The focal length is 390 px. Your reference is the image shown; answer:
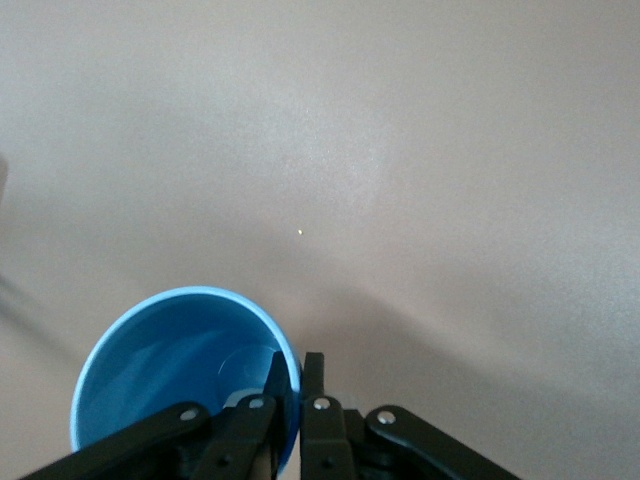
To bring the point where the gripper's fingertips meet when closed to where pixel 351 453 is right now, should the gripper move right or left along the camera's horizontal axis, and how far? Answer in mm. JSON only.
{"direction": "right", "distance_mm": 17}

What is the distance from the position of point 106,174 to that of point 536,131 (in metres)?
0.30

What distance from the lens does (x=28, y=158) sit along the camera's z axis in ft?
1.05

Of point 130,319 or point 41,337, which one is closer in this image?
point 130,319

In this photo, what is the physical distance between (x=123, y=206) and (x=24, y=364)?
0.18 metres

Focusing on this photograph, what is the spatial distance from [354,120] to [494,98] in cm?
8.3

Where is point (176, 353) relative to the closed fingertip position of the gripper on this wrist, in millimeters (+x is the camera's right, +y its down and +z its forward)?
(-57, -12, 12)

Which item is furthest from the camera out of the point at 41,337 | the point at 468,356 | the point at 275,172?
the point at 41,337

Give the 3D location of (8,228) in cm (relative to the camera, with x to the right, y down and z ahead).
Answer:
(-27.2, -1.4, 33.2)

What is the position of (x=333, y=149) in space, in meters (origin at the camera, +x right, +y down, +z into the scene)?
(0.007, -0.062, 0.252)

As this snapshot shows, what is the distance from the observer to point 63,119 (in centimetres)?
30.8

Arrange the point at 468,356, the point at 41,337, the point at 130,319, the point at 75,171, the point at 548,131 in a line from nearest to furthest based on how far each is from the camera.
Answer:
the point at 130,319 → the point at 548,131 → the point at 468,356 → the point at 75,171 → the point at 41,337

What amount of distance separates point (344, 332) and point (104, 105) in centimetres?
25.0

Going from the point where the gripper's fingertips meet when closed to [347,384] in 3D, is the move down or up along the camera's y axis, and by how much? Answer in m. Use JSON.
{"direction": "down", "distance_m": 0.032}

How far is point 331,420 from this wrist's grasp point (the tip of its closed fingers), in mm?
56

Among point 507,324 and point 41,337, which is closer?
point 507,324

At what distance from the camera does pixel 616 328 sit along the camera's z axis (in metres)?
0.22

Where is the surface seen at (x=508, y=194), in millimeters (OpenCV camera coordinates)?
(109, -29, 227)

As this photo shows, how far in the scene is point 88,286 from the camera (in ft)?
1.03

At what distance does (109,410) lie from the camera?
14.5cm

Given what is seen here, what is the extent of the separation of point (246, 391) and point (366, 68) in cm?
20.6

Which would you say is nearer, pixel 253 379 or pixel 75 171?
pixel 253 379

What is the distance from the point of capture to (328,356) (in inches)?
10.37

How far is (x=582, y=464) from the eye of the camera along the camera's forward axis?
0.746ft

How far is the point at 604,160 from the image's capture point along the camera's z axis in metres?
0.21

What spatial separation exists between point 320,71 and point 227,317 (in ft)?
0.55

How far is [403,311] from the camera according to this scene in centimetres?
24.8
